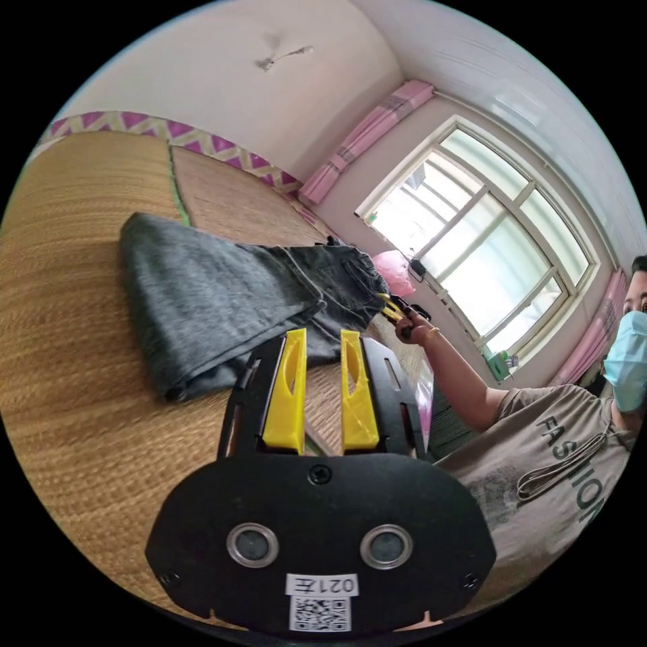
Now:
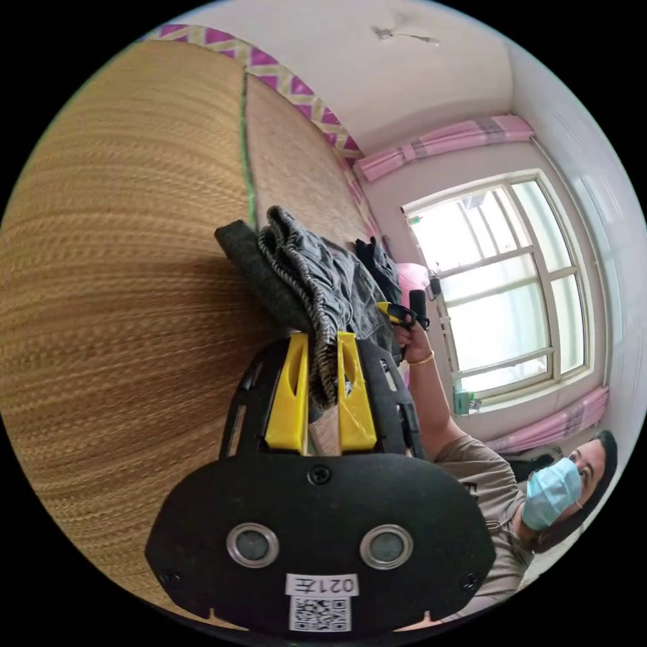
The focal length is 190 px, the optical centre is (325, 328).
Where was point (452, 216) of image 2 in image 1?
[403, 200]
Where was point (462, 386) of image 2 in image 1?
[491, 350]
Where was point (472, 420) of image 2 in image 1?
[517, 378]
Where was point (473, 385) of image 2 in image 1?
[500, 344]
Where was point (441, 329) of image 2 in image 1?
[443, 305]
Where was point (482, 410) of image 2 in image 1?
[522, 363]
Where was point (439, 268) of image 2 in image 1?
[415, 251]
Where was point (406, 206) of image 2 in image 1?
[358, 210]
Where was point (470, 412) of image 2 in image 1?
[511, 371]
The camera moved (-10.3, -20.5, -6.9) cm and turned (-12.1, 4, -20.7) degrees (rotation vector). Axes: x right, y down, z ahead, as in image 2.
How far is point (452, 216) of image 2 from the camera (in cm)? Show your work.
In image 1: (403, 200)
Lens distortion: too large to triangulate
Depth ≈ 176.1 cm
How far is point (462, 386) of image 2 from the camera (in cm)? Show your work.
In image 1: (491, 350)
Lens distortion: too large to triangulate
Depth ≈ 198.1 cm
